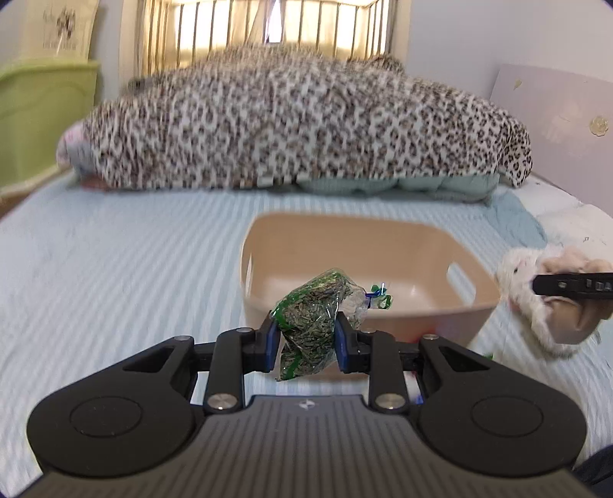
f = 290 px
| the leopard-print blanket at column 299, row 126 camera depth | 65.3 cm. |
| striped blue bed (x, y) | column 115, row 267 |
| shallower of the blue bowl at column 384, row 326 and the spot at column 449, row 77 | Not in view. |
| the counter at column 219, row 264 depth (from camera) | Not in the image. |
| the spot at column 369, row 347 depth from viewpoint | 10.0 cm. |
